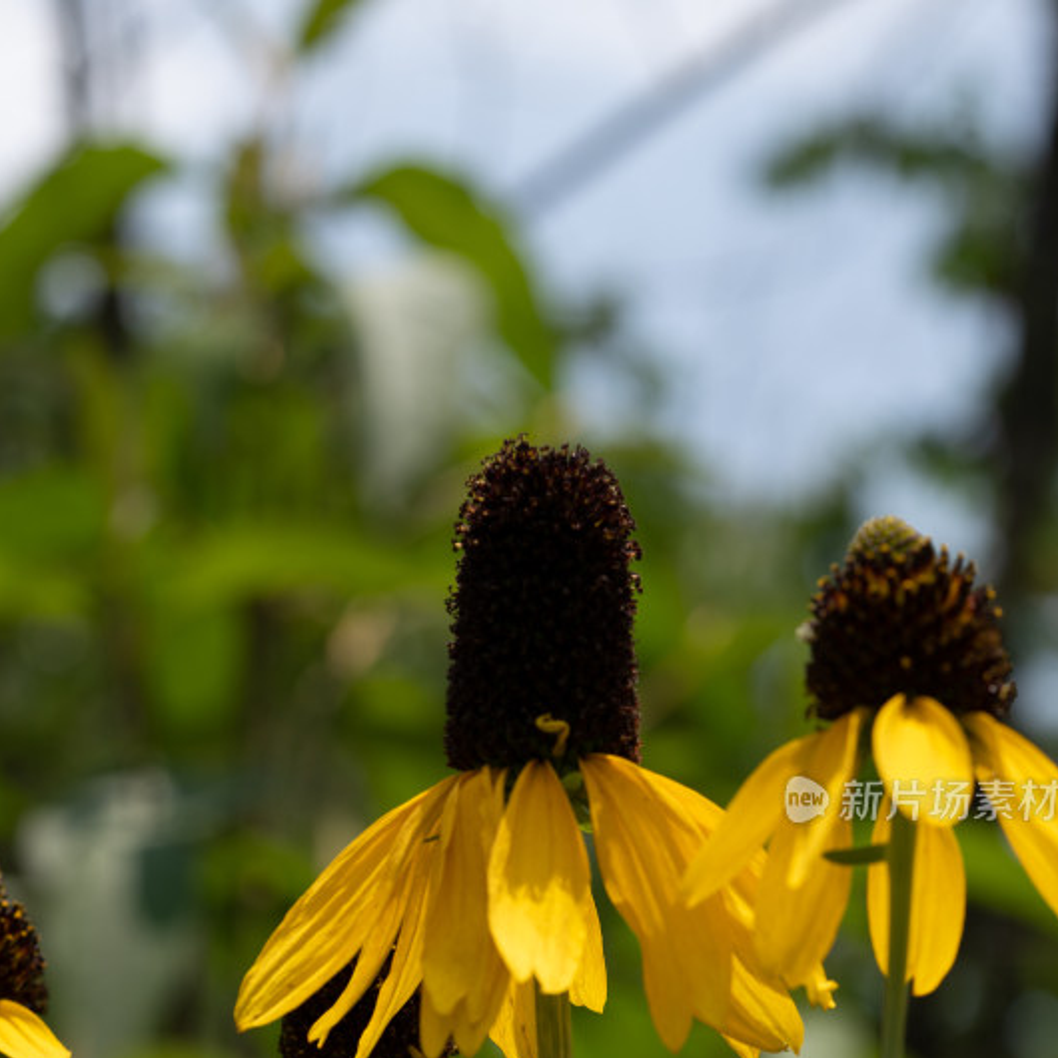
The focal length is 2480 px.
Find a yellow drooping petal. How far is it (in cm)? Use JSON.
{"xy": [657, 905], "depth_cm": 28.9}
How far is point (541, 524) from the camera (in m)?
0.315
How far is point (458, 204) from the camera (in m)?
0.947
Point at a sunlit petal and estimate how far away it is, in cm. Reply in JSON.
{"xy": [336, 915], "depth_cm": 29.7}
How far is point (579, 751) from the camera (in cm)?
30.2
